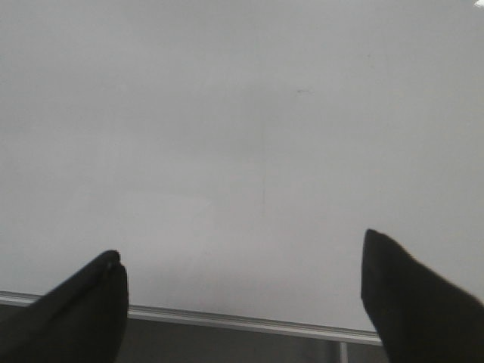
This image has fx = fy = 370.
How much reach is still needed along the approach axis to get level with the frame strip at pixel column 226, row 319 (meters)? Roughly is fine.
Still 0.20 meters.
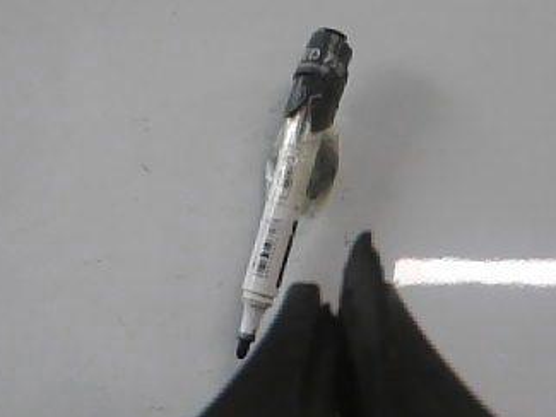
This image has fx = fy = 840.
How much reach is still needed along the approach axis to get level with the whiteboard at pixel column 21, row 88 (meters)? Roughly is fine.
Still 0.27 meters.
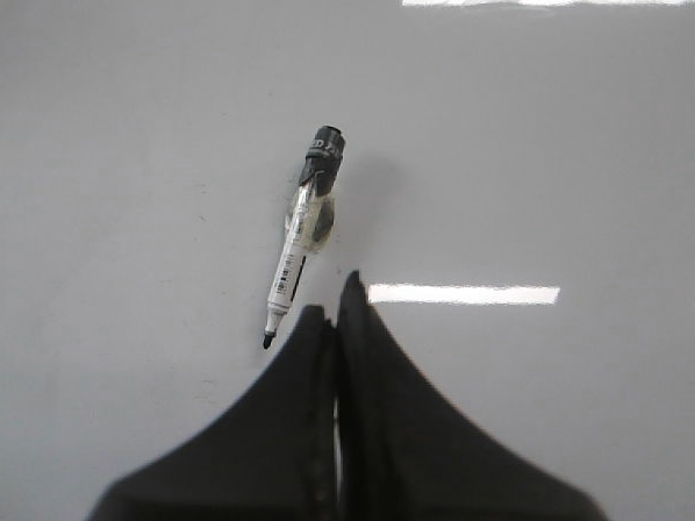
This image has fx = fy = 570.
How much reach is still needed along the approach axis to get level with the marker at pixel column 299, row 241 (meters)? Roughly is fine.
Still 0.22 meters.
